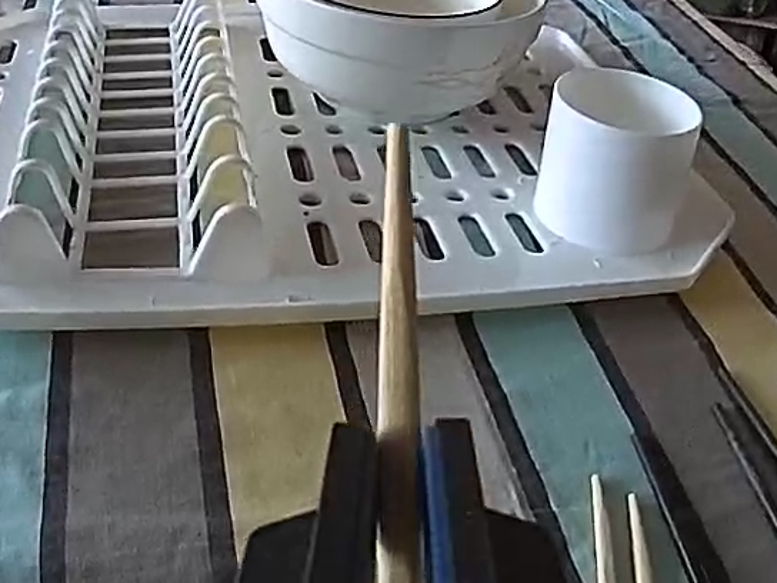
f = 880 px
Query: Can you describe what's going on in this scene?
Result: A gripper is holding a wooden stick, possibly a chopstick, in front of a white dish rack. Bowls and a cylindrical cup sit on the rack, which rests on a striped cloth. More thin sticks lie on the cloth at the lower right.
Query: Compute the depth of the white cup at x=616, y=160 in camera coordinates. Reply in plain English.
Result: Close to 14.1in.
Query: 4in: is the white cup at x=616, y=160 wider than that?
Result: nope
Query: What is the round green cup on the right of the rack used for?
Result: The cup there is white, not green.
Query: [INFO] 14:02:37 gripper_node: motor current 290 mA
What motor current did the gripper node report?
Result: The gripper node reported a motor current of 290 mA.
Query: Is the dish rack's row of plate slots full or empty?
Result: It's empty.
